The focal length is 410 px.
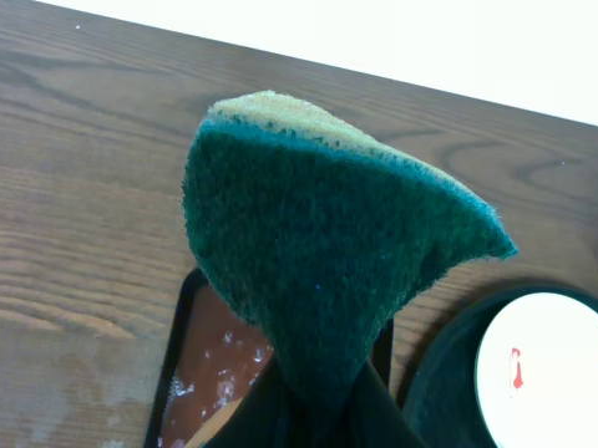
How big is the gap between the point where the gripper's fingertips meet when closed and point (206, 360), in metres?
0.289

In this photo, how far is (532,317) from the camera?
40.9 centimetres

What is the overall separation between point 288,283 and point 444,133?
0.482 metres

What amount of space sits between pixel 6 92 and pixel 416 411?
1.695 feet

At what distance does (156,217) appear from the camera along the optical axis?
405 millimetres

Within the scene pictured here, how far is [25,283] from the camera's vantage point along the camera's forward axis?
0.365m

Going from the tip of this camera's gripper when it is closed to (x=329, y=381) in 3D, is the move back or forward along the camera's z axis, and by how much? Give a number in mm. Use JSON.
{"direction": "back", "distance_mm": 20}

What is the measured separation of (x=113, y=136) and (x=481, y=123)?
0.439 meters

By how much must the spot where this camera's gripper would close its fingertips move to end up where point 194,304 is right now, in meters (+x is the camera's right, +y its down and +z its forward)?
(-0.098, 0.039, 0.277)

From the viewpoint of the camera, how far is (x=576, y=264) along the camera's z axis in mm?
461

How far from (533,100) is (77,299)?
574mm

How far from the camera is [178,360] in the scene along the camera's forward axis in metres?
0.353

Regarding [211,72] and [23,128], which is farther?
[211,72]

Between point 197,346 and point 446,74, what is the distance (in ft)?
1.383

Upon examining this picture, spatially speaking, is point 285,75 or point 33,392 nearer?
point 33,392

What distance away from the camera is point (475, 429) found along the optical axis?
37.4cm

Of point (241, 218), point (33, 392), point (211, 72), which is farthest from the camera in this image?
point (211, 72)

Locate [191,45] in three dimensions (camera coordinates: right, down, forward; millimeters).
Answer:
(-127, -212, 485)

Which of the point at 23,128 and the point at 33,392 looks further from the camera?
the point at 23,128

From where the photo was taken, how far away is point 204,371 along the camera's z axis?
0.355 metres

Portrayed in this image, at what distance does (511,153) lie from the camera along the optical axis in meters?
0.505

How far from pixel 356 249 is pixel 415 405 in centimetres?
35.5

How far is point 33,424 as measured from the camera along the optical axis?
329 mm

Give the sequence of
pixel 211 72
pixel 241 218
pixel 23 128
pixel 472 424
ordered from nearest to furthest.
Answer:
pixel 241 218, pixel 472 424, pixel 23 128, pixel 211 72

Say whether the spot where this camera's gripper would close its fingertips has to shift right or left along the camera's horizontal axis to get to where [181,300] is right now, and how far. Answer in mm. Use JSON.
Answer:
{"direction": "left", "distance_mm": 104}

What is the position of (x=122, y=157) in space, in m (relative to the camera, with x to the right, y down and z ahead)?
(-0.180, -0.068, 0.422)

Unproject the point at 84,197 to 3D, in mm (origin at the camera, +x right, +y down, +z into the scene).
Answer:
(-208, -26, 401)
